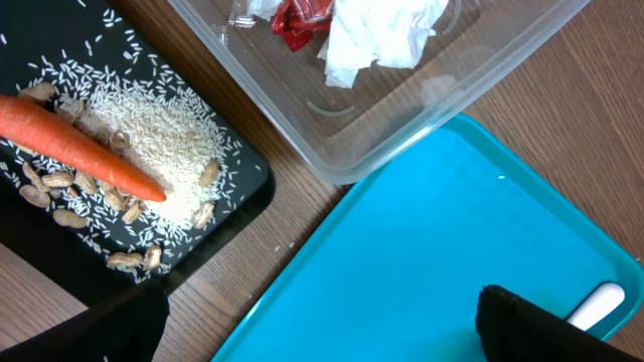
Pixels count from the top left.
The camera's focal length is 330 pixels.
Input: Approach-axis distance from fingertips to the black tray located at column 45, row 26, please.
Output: about 19.2 cm
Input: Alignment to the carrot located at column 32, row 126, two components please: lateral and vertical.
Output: left: 20.2 cm, up: 0.8 cm
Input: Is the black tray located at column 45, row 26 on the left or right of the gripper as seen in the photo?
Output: left
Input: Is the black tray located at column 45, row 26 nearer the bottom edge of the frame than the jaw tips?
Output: no
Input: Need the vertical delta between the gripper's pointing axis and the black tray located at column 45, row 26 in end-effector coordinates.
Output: up: 7.0 cm
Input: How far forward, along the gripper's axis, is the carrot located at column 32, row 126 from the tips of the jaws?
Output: about 14.9 cm
